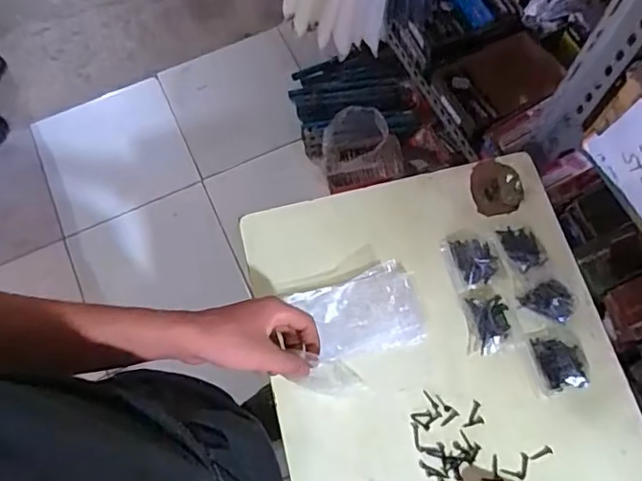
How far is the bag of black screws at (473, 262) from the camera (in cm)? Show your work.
Edge pixels: (461, 231), (480, 286)
True size ≈ 7.1 cm
Size in the image = √((480 - 461)² + (286 - 231)²) = 58 px
Focal length ≈ 560 px
Distance from the camera = focal length · true size / size in the image = 560 · 7.1 / 58 = 68.6 cm
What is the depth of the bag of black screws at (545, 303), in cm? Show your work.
Edge pixels: (517, 296), (568, 320)
True size ≈ 6.6 cm
Size in the image = √((568 - 517)² + (320 - 296)²) = 56 px
Distance from the camera = focal length · true size / size in the image = 560 · 6.6 / 56 = 66.0 cm
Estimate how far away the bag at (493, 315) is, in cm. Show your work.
Edge pixels: (485, 284), (495, 353)
True size ≈ 8.2 cm
Size in the image = √((495 - 485)² + (353 - 284)²) = 70 px
Distance from the camera = focal length · true size / size in the image = 560 · 8.2 / 70 = 65.6 cm
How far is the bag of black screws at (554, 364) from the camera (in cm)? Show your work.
Edge pixels: (547, 327), (570, 388)
True size ≈ 7.4 cm
Size in the image = √((570 - 547)² + (388 - 327)²) = 65 px
Distance from the camera = focal length · true size / size in the image = 560 · 7.4 / 65 = 63.8 cm
